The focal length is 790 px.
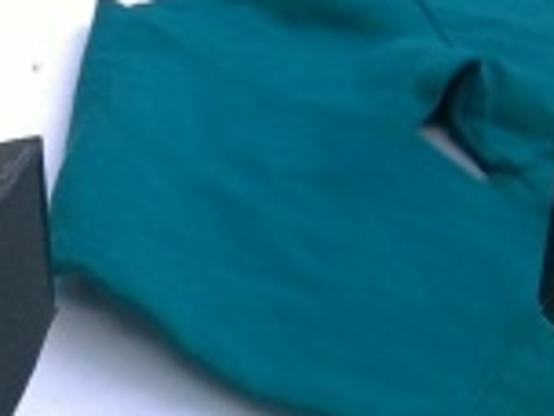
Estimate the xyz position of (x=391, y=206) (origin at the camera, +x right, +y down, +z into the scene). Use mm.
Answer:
(31, -1, 222)

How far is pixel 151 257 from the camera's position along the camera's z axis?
18.7 centimetres

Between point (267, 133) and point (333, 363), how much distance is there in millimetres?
92

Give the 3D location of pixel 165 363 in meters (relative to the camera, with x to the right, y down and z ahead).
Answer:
(-0.025, 0.035, 0.178)

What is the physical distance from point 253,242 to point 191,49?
10.5cm

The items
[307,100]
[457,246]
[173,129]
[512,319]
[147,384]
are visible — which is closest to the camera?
[147,384]

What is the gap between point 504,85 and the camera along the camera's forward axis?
257 mm

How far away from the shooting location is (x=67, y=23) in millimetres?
316

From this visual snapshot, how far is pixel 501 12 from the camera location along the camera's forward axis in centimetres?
32.4

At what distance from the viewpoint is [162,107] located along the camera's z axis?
0.247 metres

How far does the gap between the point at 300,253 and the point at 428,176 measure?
0.050 meters

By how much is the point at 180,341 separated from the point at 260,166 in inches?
3.04

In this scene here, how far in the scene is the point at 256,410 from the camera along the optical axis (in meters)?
0.169

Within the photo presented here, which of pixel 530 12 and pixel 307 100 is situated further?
pixel 530 12

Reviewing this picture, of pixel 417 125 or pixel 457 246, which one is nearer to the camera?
pixel 457 246

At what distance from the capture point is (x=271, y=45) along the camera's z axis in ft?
0.986

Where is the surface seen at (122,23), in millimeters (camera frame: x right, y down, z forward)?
(-57, -68, 287)

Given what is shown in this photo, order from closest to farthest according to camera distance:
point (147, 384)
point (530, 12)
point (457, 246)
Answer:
point (147, 384), point (457, 246), point (530, 12)

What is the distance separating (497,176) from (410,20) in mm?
89

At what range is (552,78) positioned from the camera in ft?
0.908

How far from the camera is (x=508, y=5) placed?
337 millimetres

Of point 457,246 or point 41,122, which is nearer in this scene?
point 457,246
